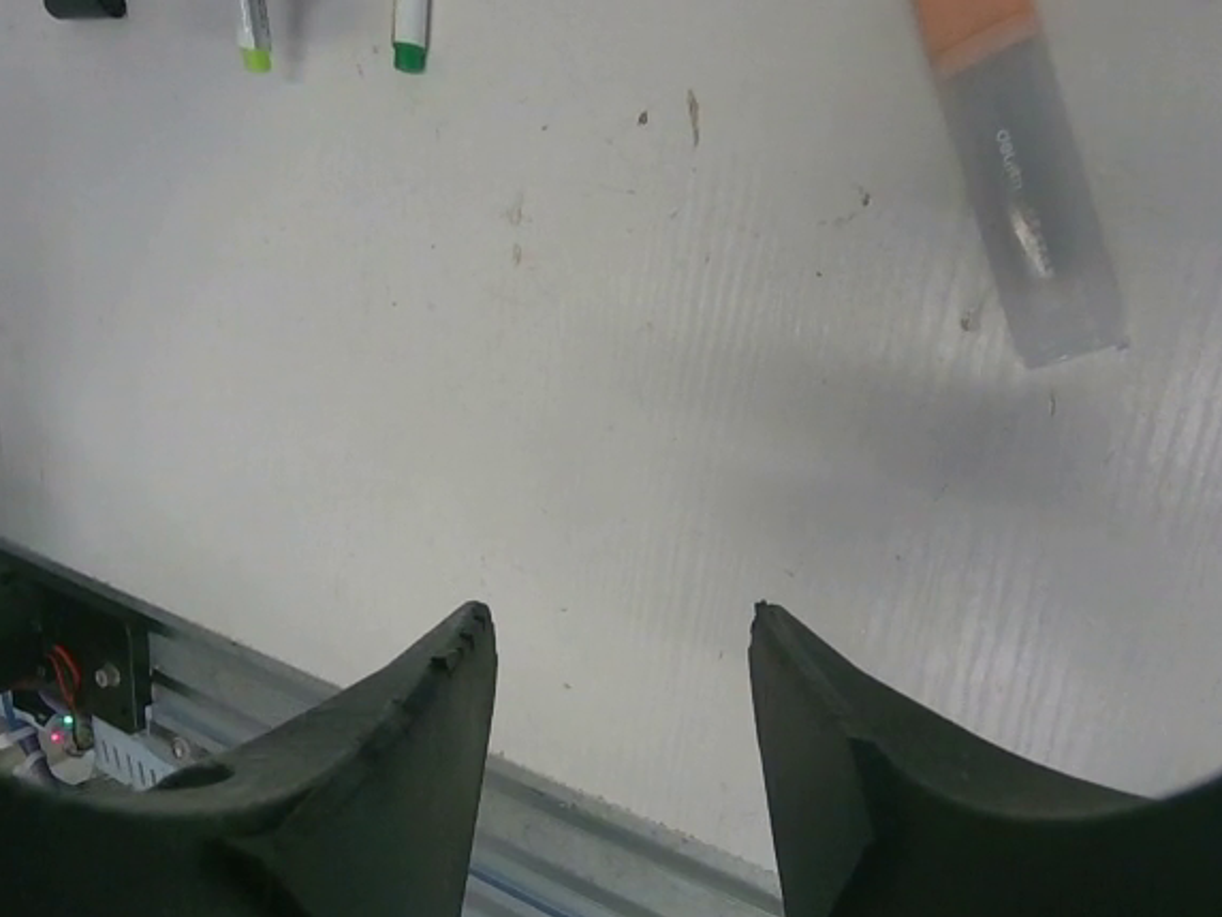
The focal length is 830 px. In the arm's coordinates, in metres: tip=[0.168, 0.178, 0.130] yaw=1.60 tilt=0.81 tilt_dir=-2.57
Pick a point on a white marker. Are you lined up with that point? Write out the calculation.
White marker: at (411, 48)
Going straight down, the gripper lands at: (810, 508)
Error right in the picture ≈ -0.137 m
Error up in the picture ≈ 0.144 m
Picture right, in the arm's axes = (cos(yaw), sin(yaw)) = (cos(1.60), sin(1.60)) = (-0.029, 1.000)
Picture up, in the arm's axes = (-sin(yaw), cos(yaw)) = (-1.000, -0.029)
Move = error right × picture right + error up × picture up = -0.137 × (-0.029, 1.000) + 0.144 × (-1.000, -0.029) = (-0.140, -0.141) m
Target = tip + move = (0.168, 0.178) + (-0.140, -0.141) = (0.028, 0.037) m
Distance to move = √((-0.140)² + (-0.141)²) = 0.199 m
Lined up (within 0.02 m)? 0.199 ≥ 0.02, so no
